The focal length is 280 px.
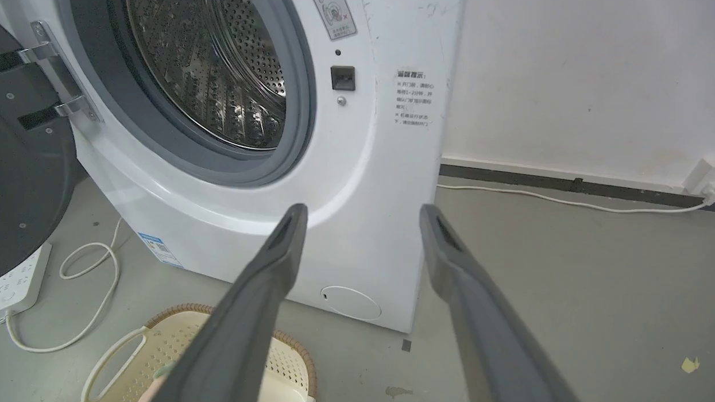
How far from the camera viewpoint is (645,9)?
511mm

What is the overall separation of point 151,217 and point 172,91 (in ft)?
0.793

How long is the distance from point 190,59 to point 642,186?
3.494 feet

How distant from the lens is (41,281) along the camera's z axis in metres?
0.701

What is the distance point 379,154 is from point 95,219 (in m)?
1.042

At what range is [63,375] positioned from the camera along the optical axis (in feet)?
1.731

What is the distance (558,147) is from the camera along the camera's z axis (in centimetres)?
73.5

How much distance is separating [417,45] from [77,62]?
44.9cm

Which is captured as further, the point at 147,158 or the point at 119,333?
the point at 119,333

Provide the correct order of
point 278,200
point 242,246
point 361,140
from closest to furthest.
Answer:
1. point 361,140
2. point 278,200
3. point 242,246

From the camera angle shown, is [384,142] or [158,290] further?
[158,290]

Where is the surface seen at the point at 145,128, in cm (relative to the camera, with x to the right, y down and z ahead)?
(-31.4, -10.8, 40.7)

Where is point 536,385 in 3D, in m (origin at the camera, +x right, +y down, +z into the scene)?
(0.034, 0.035, 0.053)

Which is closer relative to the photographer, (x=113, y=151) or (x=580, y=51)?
(x=113, y=151)

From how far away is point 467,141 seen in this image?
0.809 meters

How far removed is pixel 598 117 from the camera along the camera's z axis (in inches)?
26.05

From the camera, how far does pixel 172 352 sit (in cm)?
45.9

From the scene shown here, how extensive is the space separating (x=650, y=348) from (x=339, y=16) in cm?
75.7

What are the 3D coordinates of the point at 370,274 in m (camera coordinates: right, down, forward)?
(0.020, 0.111, 0.427)

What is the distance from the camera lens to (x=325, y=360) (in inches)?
20.78

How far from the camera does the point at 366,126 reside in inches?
11.17

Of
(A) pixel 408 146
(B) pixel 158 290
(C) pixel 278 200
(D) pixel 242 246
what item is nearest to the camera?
(A) pixel 408 146

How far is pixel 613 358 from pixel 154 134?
86.7 centimetres
